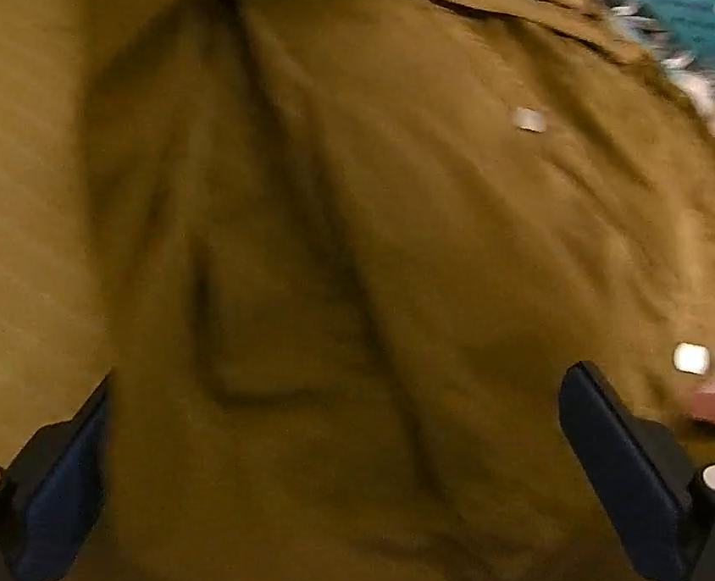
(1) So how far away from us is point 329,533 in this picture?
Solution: 5 inches.
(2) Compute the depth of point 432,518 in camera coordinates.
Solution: 5 inches.
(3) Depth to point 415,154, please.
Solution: 7 inches.
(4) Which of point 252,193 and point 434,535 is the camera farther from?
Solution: Point 252,193.
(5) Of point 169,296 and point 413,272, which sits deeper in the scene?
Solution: Point 413,272.
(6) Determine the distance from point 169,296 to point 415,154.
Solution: 4 inches.
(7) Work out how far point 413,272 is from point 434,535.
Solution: 3 inches.
